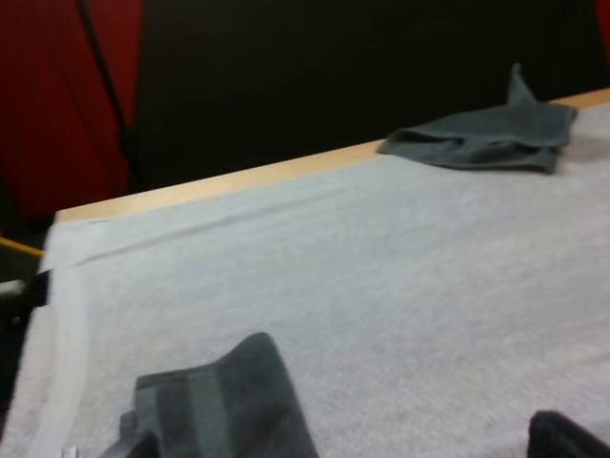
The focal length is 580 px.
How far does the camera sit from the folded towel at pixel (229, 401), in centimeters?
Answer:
Approximately 48 centimeters
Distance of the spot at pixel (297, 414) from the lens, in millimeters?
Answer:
Approximately 464 millimeters
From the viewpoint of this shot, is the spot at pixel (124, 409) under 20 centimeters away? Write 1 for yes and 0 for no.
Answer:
0
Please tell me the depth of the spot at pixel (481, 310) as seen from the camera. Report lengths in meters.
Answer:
Approximately 0.53 meters
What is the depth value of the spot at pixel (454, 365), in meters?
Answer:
Approximately 0.48 meters
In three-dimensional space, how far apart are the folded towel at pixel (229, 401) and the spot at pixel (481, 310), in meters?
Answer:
Approximately 0.24 meters
